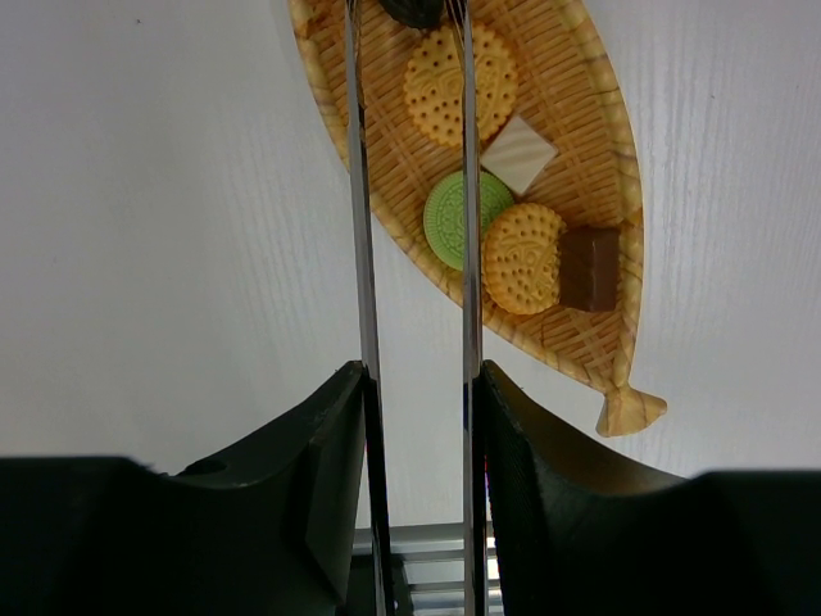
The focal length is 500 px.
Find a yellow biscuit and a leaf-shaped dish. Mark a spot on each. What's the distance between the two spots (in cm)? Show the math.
Yellow biscuit: at (520, 257), depth ~ 21.5 cm
Leaf-shaped dish: at (571, 102), depth ~ 20.2 cm
Gap in the image plane ~ 6.5 cm
Depth gap = 21.5 - 20.2 = 1.3 cm
Total distance = sqrt(gap in the image plane**2 + depth gap**2) = sqrt(6.5**2 + 1.3**2) = 6.6 cm
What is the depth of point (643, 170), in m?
0.230
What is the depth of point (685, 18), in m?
0.205
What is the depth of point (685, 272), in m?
0.249
